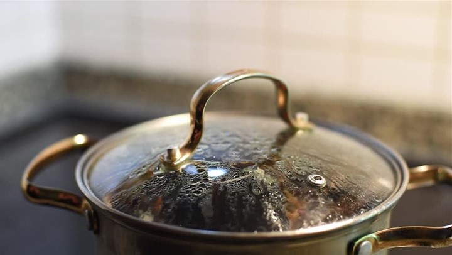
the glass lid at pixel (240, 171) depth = 56 cm
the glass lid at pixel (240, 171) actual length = 20 cm
